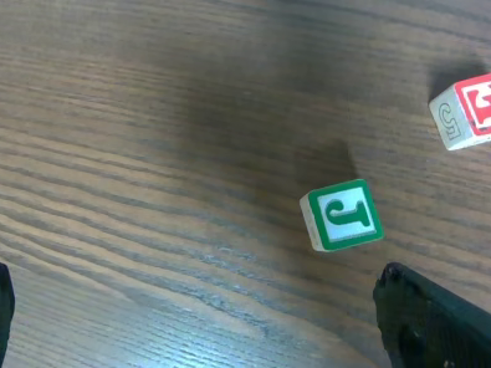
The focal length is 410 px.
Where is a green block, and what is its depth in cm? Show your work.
Location: (338, 207)
Edges: (333, 185), (349, 246)
Size in the image = √((349 − 333)² + (246 − 185)²) = 63 px
Actual size ≈ 3.0 cm
Distance from the camera = focal length × actual size / size in the image = 410 × 3.0 / 63 = 19.5 cm
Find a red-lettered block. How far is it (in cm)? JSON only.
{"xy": [481, 111], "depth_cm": 19.9}
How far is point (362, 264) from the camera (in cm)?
21.8
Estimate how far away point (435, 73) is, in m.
0.236
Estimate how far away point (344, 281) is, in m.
0.217
